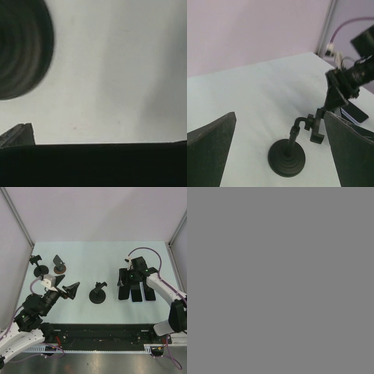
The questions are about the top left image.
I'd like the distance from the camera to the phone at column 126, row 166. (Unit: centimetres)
8.7
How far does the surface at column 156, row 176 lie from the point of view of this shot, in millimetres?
86
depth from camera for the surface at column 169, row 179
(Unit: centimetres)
8.5
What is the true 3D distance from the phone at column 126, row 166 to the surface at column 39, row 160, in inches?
0.9
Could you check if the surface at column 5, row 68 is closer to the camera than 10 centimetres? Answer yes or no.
no
